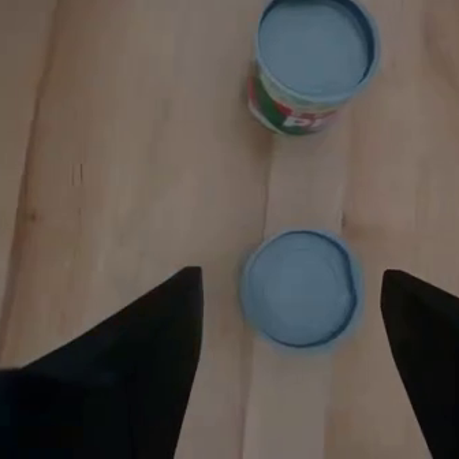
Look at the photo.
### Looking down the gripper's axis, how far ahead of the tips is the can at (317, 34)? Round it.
6 inches

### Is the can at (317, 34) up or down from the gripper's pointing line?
up

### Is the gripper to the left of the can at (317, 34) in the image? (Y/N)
Y

